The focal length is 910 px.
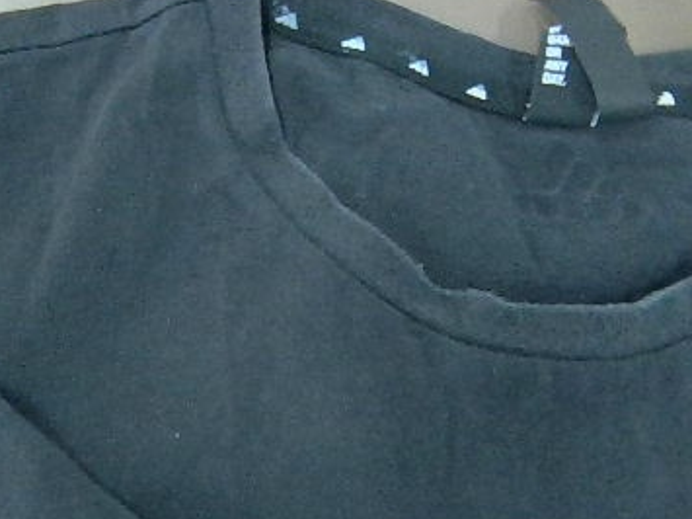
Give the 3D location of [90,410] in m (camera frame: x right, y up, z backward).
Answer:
(-0.068, -0.040, -0.236)

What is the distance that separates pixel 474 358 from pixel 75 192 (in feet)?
0.42

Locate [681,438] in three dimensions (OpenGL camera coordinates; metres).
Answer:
(0.100, -0.054, -0.280)

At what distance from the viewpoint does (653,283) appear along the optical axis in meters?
0.31

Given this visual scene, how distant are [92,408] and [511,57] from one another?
0.19 meters

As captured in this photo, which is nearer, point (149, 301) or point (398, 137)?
point (149, 301)

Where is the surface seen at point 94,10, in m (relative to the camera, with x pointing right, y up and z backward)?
(-0.081, 0.080, -0.292)

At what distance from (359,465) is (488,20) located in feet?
0.57

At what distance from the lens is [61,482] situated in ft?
0.74

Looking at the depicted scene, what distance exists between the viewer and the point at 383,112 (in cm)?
30.3

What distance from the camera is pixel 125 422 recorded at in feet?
0.78

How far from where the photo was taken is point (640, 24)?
0.36 metres

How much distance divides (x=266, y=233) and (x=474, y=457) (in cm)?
8.9

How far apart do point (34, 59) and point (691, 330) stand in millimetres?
222

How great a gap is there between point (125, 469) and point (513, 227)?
146 millimetres

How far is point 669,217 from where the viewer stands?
318 millimetres

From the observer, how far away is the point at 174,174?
272 millimetres

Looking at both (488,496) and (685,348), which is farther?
(685,348)

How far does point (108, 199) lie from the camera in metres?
0.26

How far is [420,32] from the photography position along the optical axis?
0.32 metres
